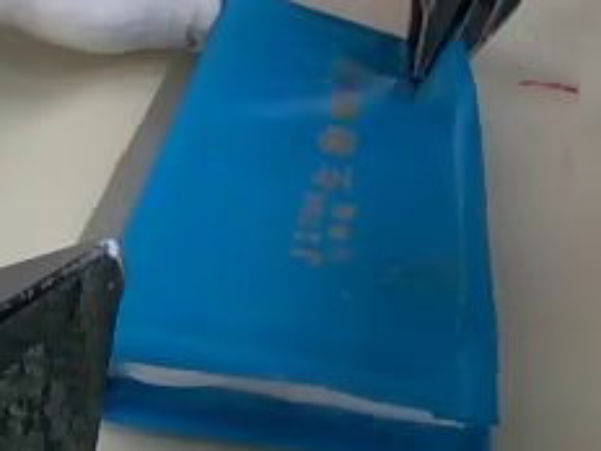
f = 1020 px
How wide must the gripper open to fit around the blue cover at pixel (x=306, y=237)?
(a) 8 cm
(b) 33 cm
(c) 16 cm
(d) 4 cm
a
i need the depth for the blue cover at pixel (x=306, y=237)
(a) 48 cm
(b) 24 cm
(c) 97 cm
b
